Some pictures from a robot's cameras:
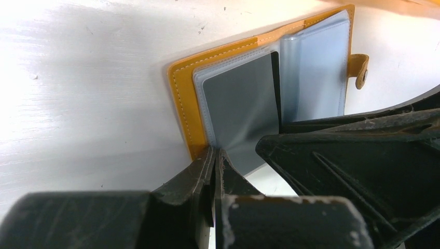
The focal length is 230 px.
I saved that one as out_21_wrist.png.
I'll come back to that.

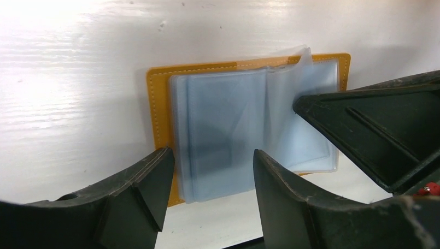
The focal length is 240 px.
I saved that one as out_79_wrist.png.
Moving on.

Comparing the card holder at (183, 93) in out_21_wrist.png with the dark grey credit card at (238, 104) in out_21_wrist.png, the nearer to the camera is the card holder.
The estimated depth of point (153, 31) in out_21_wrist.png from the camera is 10.9 cm.
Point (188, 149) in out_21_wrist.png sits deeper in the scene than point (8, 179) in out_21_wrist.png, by 4.4 cm.
